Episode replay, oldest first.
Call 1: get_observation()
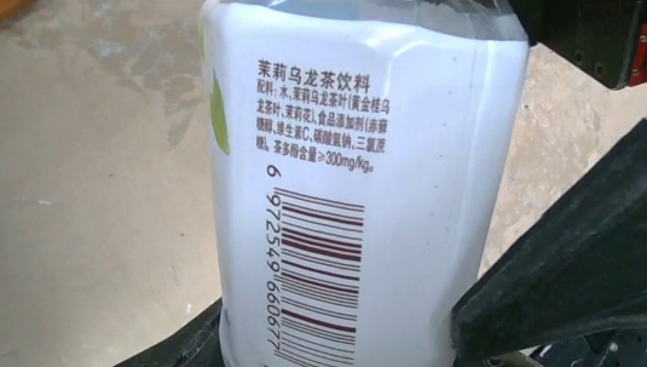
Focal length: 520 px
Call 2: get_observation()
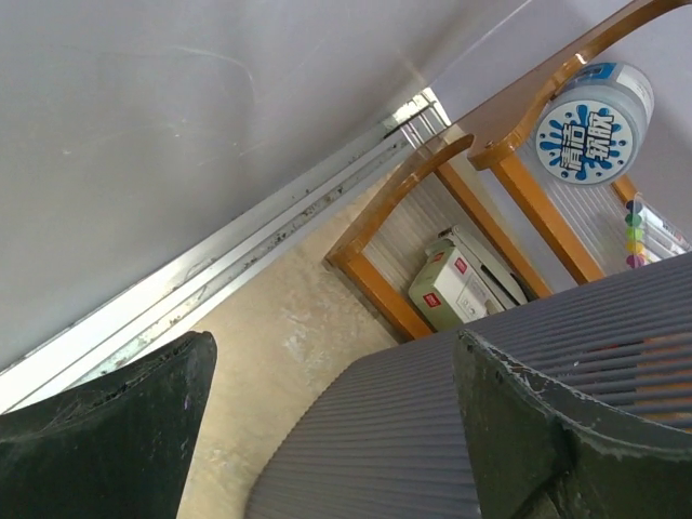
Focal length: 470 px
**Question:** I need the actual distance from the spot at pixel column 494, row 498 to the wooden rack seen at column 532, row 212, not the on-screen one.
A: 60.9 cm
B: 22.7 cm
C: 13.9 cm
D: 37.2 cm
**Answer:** B

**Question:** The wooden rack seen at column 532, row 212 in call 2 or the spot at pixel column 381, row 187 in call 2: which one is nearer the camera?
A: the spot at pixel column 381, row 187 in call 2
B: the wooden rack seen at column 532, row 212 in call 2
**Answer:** B

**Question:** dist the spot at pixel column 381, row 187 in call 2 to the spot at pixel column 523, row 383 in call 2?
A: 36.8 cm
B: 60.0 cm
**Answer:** A

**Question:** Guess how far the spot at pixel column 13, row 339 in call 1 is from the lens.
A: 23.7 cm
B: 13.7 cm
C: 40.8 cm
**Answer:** C

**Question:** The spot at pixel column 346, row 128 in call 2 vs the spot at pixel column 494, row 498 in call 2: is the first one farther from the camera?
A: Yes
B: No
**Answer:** A

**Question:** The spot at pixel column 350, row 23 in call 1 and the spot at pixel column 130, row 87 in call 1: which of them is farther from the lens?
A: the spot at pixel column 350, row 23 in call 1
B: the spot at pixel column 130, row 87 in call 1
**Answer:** B

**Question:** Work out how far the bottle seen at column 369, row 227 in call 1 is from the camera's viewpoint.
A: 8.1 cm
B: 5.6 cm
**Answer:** A

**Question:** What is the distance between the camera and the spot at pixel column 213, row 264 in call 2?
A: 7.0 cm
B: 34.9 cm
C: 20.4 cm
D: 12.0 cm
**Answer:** B

